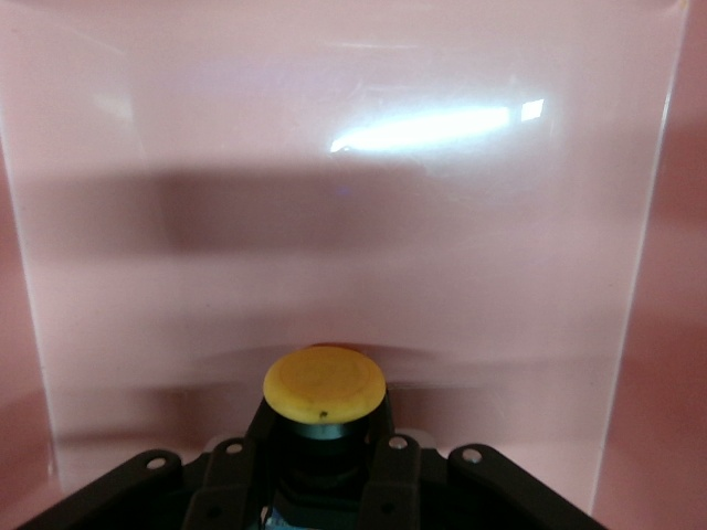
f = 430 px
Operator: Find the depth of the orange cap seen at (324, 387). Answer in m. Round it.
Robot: 0.13 m
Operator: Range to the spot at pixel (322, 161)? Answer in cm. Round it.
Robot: 14 cm
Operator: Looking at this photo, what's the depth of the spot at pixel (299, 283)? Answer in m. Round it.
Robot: 0.15 m
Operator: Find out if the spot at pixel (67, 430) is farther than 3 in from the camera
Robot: yep
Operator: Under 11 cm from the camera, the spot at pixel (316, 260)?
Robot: nope
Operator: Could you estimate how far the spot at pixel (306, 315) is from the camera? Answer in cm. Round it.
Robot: 15 cm
